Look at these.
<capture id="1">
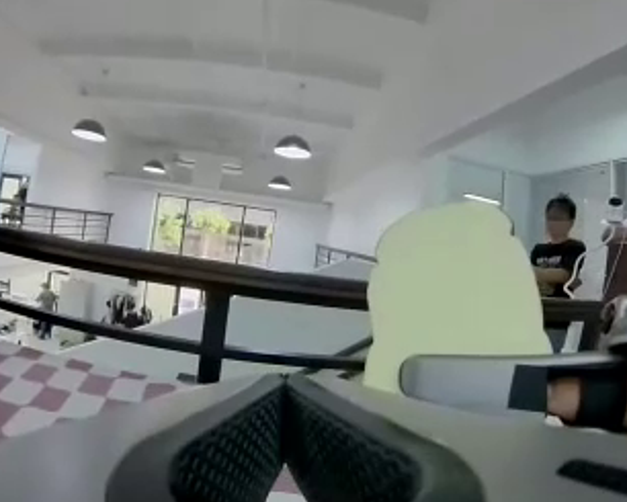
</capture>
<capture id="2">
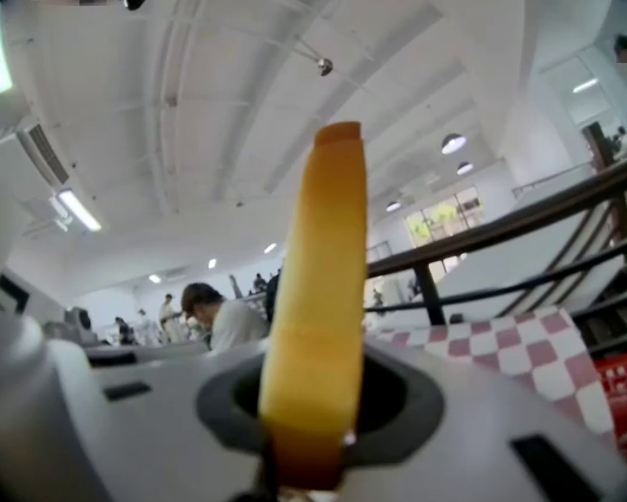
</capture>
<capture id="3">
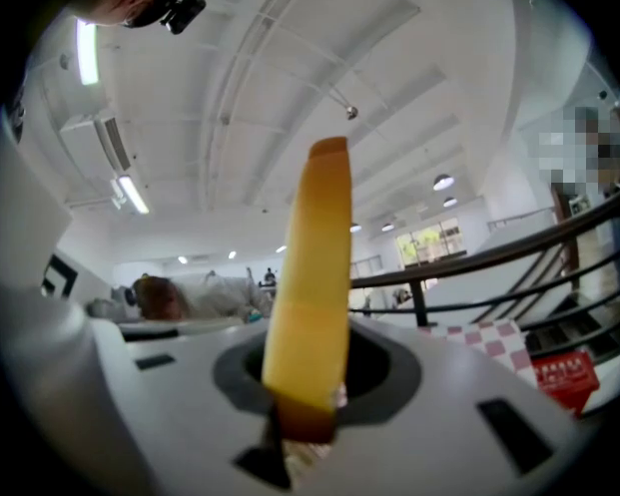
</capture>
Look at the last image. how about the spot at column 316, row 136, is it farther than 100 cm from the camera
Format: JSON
{"estimate": true}

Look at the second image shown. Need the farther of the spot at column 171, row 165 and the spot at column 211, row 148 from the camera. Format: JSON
{"estimate": "spot at column 211, row 148"}

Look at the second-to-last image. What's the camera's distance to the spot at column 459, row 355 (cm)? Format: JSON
{"estimate_cm": 34}

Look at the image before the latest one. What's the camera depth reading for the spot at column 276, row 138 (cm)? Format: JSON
{"estimate_cm": 311}

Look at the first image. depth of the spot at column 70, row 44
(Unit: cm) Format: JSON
{"estimate_cm": 310}

